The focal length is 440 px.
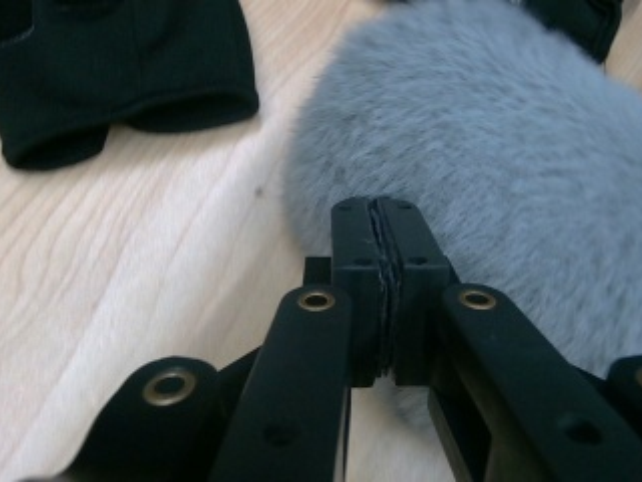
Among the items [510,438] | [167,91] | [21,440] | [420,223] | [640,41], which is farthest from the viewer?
[640,41]

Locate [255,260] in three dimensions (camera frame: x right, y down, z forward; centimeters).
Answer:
(-2.1, 0.6, 14.4)

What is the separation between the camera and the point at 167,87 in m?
0.144

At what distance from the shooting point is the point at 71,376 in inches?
5.06

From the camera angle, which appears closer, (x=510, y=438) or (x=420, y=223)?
(x=510, y=438)

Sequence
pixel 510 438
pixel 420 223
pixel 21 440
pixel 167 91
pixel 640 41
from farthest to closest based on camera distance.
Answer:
pixel 640 41, pixel 167 91, pixel 21 440, pixel 420 223, pixel 510 438

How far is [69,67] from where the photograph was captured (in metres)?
0.148

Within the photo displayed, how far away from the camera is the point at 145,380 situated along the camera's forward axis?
0.062m

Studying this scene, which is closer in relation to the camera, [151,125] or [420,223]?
[420,223]

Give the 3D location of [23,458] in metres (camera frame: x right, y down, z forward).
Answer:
(-0.080, 0.059, 0.121)

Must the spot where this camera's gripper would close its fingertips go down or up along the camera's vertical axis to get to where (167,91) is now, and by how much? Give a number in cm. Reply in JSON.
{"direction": "up", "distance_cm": 5.1}

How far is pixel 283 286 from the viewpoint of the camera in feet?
0.466

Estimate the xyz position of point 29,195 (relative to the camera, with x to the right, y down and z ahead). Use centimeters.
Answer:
(-9.5, -1.5, 14.6)

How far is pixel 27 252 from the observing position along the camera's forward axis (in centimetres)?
14.0

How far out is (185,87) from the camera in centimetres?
14.5

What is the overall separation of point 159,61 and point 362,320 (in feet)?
0.382

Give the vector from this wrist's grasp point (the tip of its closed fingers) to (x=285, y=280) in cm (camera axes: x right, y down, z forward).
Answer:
(-2.6, 1.1, 3.2)

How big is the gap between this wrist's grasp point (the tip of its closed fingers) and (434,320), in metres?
0.035

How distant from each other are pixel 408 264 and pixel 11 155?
0.431ft

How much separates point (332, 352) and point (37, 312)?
0.112 metres

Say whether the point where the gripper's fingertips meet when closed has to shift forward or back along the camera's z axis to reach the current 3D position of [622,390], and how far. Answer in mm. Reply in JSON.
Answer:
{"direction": "back", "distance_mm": 56}

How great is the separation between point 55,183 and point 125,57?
0.048 m

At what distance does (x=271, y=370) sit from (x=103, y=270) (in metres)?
0.101

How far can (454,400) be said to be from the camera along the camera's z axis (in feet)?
0.239

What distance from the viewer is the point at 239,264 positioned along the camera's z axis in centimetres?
14.4

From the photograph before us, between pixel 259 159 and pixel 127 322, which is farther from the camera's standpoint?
pixel 259 159

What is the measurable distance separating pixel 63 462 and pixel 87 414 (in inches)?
0.51
